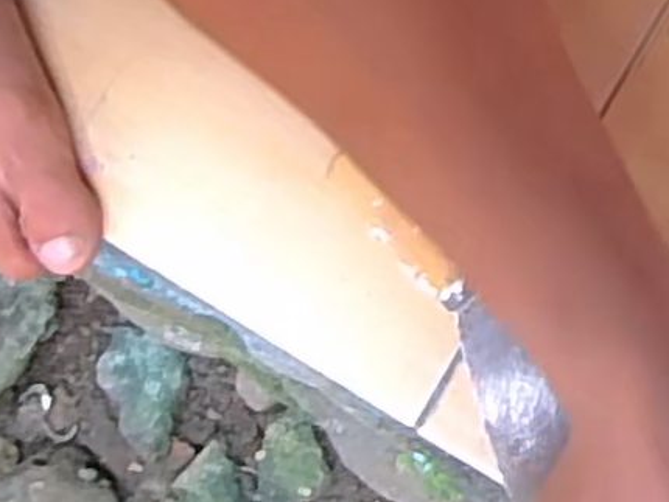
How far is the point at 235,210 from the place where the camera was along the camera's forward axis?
42.7 centimetres

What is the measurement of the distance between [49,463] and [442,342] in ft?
1.740

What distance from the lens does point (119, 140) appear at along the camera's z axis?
445mm

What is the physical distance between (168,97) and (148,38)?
29 mm

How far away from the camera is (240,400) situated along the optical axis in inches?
33.77

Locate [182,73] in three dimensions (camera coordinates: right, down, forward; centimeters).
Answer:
(-6.4, -7.8, 44.0)

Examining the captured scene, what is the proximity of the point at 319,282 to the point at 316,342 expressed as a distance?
0.026 m

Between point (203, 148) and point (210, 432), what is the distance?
18.40 inches

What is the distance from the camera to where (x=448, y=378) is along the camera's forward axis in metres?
0.402

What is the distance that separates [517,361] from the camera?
39.2 centimetres

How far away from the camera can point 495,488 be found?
15.99 inches

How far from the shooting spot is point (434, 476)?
0.469 meters

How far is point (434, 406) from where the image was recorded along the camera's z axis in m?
0.401

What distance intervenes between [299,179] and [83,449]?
513mm

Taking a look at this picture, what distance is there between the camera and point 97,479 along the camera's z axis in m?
0.855

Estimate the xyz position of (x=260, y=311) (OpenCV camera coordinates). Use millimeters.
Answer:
(-30, 25, 420)

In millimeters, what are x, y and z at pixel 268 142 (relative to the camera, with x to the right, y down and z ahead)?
(-27, -47, 430)
